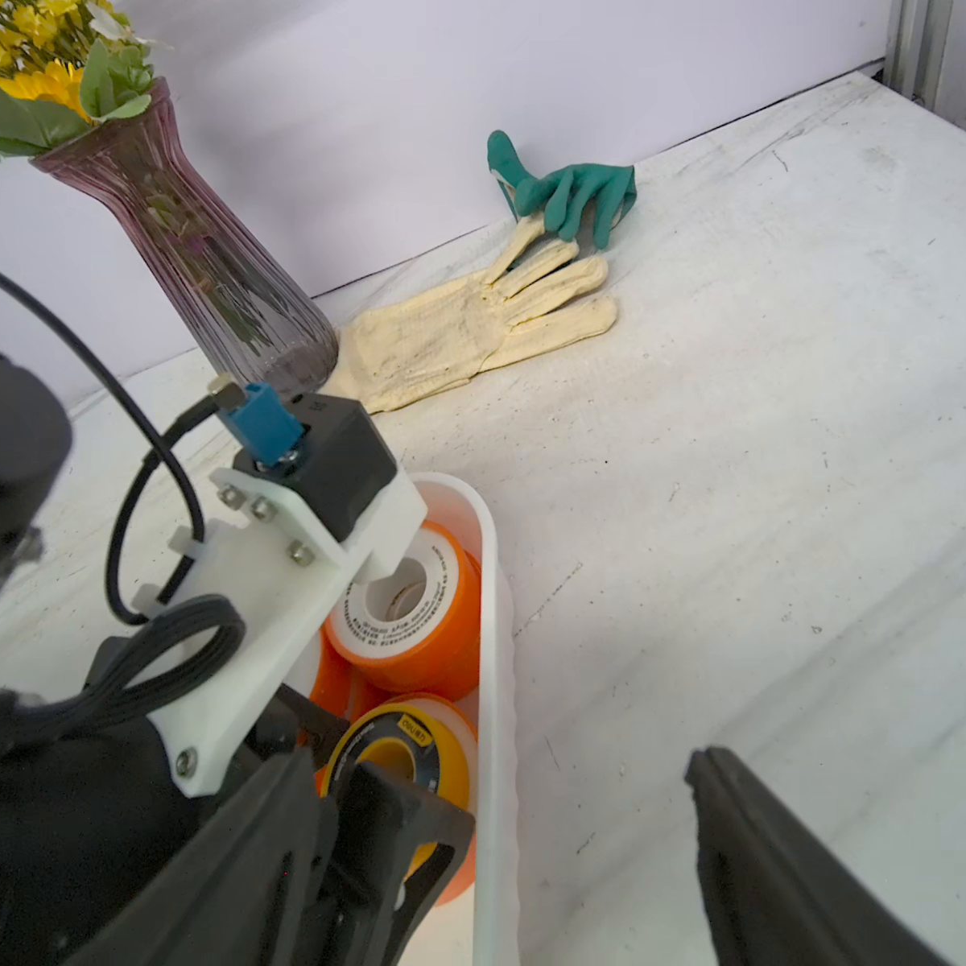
Are my finger tips less than 6 cm off from the black-and-yellow spool at pixel x=414, y=736?
=> nope
Depth reading at the vase at pixel x=264, y=333 (cm)?
=> Looks like 43.8 cm.
Along the gripper's forward direction, how far do the fingertips have left to the labelled orange spool at pixel x=403, y=625 (cm)?
=> 12.0 cm ahead.
Which way, and how far, should the hand shift sideways to be centered on the labelled orange spool at pixel x=403, y=625 (cm)?
=> Probably 4.1 cm left.
gripper to the vase at pixel x=264, y=333: go left or go right?
=> Going by the photo, left.
